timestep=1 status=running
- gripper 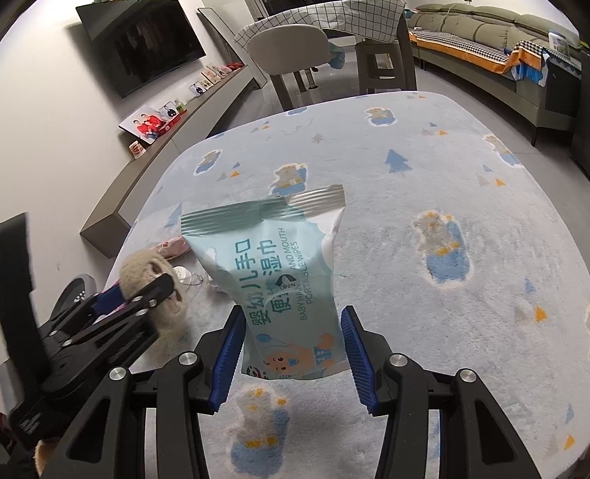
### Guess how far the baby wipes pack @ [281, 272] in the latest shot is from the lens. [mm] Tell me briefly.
88 millimeters.

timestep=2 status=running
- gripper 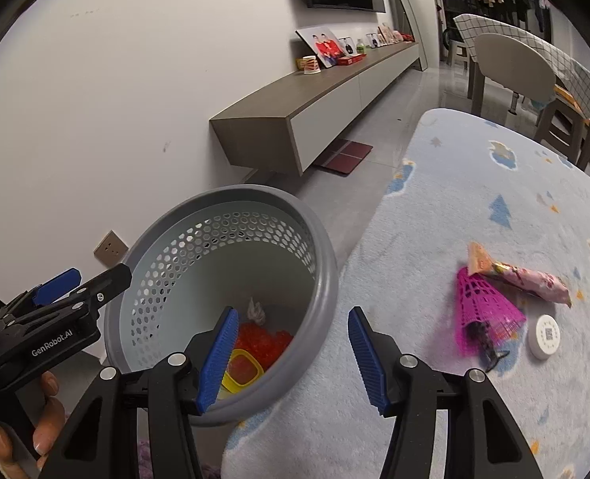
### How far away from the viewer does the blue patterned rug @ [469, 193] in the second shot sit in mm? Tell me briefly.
Maybe 232 millimeters.

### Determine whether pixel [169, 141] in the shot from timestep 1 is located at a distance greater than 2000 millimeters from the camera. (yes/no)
No.

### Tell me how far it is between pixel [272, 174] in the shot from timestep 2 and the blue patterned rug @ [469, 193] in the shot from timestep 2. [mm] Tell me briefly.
Somewhere around 923 millimeters.

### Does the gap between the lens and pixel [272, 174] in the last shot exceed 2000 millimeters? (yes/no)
No.

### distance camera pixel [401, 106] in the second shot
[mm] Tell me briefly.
Roughly 1378 millimeters.

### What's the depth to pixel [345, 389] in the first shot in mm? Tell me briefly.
About 152 millimeters from the camera.

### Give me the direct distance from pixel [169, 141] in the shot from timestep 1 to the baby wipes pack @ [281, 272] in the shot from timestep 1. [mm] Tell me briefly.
Somewhere around 1224 millimeters.

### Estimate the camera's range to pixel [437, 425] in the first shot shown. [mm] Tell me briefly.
It's roughly 113 millimeters from the lens.

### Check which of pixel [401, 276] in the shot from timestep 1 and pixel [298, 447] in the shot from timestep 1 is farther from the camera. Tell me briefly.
Pixel [401, 276] in the shot from timestep 1 sits farther back.

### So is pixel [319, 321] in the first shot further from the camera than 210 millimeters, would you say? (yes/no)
No.

